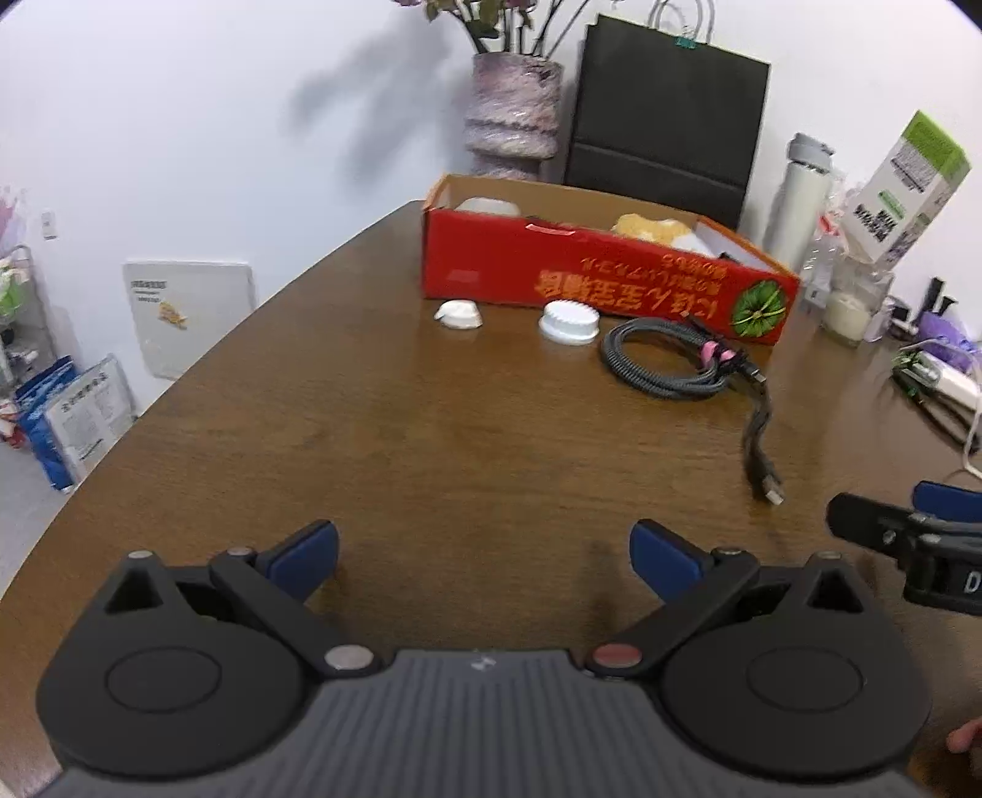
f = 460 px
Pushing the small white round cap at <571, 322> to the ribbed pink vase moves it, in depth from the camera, farther
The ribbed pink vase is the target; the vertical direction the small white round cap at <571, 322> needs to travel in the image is up.
